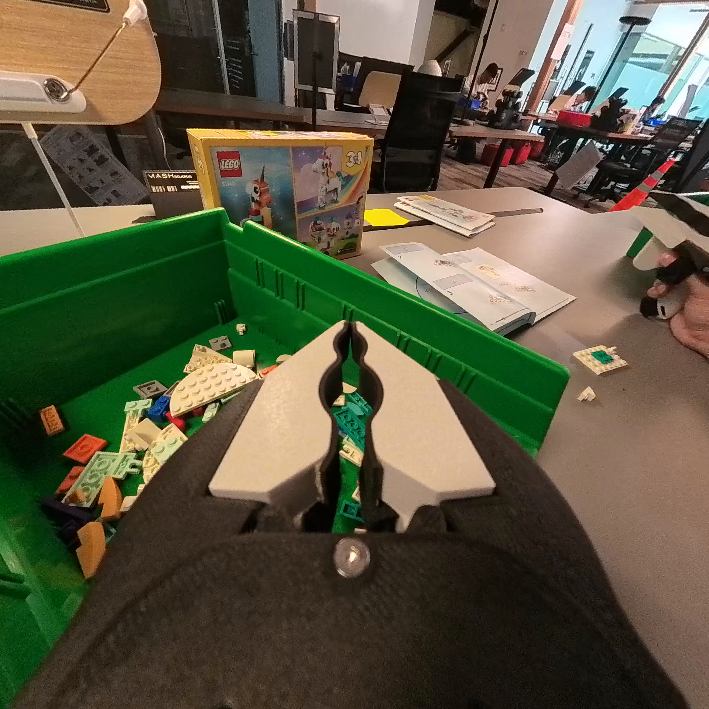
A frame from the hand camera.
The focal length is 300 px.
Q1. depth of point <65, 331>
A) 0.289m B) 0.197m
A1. B) 0.197m

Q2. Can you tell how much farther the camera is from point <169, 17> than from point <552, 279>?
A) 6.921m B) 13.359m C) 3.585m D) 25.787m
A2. C) 3.585m

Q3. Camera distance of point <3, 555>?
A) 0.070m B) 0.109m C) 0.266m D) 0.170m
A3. B) 0.109m

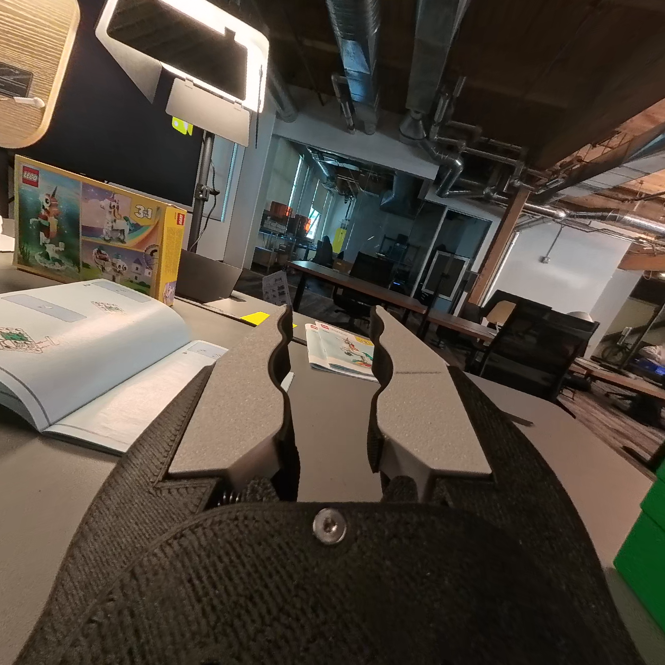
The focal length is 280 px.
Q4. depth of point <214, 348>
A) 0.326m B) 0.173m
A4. A) 0.326m

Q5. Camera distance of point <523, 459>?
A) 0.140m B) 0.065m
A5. B) 0.065m

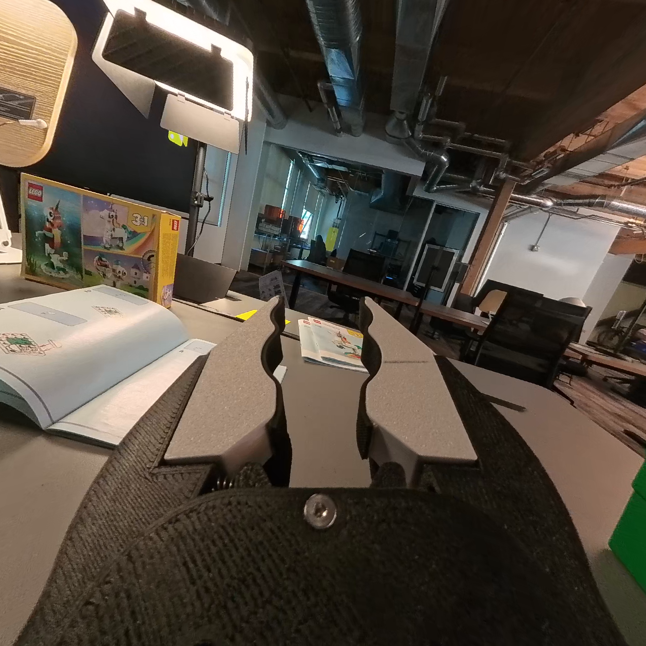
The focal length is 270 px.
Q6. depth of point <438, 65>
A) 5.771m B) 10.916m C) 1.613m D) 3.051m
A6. D) 3.051m

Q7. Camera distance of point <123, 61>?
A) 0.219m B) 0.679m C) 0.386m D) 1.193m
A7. C) 0.386m

